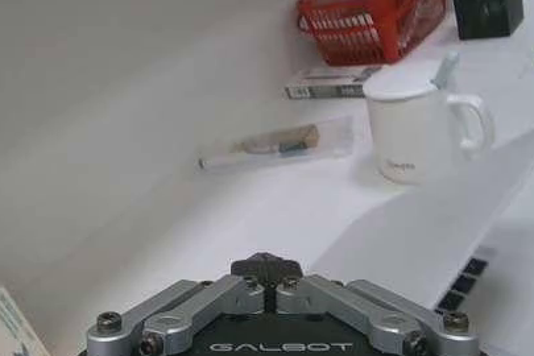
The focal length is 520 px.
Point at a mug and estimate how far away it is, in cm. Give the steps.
Location: (422, 128)
Edges: (372, 130), (488, 110)
Size in the image = sqrt((488 - 372)**2 + (130 - 110)**2) = 118 px
Real size ~ 10.2 cm
Depth = focal length * real size / size in the image = 520 * 10.2 / 118 = 44.9 cm
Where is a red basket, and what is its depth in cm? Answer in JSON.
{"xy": [360, 29], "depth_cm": 76.0}
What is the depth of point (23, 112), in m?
0.560
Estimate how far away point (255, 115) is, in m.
0.794
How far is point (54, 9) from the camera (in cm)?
57.5
